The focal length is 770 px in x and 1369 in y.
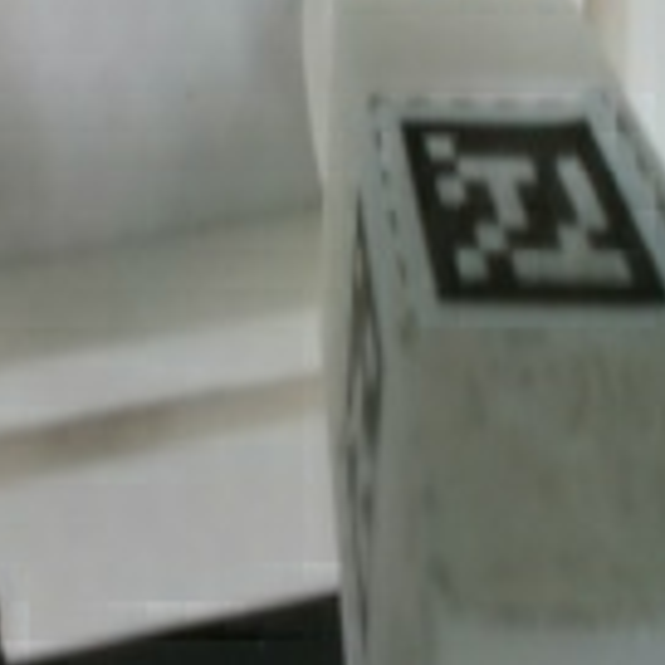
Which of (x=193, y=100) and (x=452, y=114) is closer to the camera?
(x=452, y=114)

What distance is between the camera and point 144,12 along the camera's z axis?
14.0 cm

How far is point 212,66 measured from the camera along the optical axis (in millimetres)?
144

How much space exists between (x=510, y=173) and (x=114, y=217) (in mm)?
97

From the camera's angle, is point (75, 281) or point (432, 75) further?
point (75, 281)

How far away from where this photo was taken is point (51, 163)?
5.70 inches

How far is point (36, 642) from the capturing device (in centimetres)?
13.9

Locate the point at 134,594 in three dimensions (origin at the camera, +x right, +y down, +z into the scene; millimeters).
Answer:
(-36, 26, 139)

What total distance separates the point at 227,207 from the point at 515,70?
0.265 feet

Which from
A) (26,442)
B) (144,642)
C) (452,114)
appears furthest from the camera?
(144,642)

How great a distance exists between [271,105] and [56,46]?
0.041 m

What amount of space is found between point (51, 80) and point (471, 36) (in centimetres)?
8.9

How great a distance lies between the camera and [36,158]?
0.473ft

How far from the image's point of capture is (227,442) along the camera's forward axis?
0.134 m

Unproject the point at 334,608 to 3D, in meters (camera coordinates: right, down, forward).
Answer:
(0.000, 0.035, 0.178)

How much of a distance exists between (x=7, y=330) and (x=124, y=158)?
28 millimetres

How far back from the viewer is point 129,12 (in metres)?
0.140

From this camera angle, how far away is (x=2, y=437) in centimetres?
13.1

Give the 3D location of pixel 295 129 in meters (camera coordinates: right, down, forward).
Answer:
(-0.007, -0.022, 0.148)

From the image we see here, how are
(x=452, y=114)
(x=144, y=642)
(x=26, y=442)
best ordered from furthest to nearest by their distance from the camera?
1. (x=144, y=642)
2. (x=26, y=442)
3. (x=452, y=114)

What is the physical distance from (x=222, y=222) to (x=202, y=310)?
0.020m

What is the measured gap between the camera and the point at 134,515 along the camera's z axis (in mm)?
135

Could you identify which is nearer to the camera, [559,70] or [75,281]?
[559,70]
